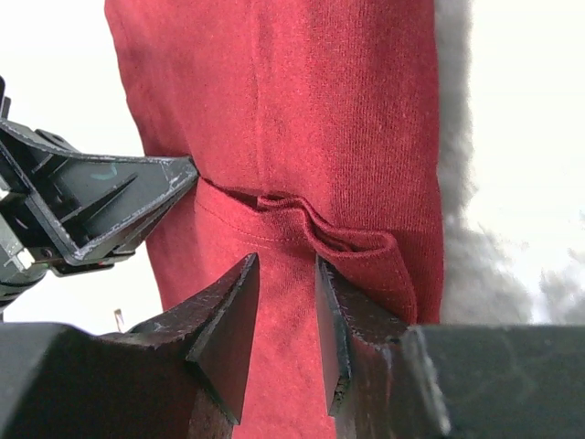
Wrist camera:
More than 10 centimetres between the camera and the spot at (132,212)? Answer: yes
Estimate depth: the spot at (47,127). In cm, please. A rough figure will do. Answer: 53 centimetres
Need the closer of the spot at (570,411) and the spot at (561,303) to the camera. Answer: the spot at (570,411)
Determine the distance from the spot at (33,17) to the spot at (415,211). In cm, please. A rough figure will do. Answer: 61 centimetres
